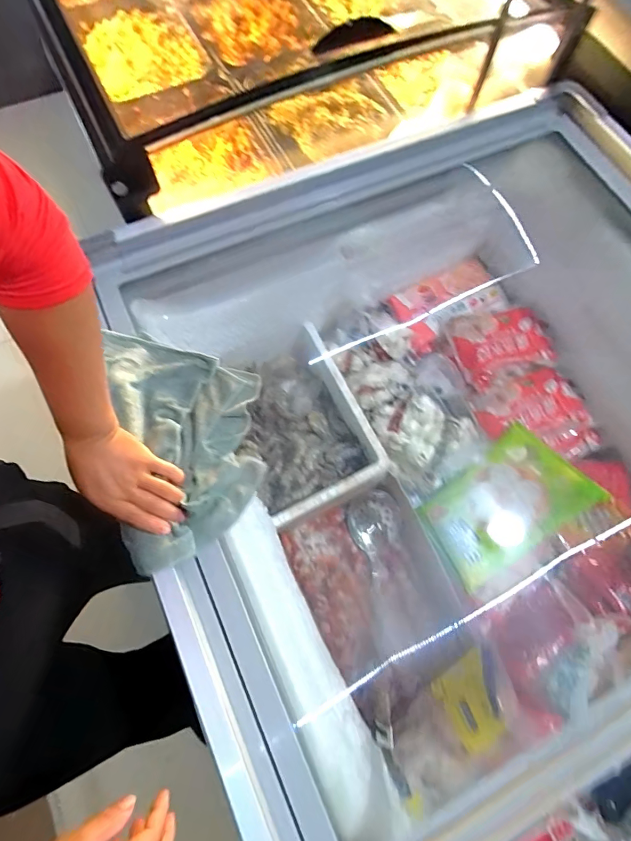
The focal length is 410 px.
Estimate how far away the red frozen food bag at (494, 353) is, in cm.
91.4
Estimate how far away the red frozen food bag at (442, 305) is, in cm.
99.3
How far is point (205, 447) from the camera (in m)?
0.495
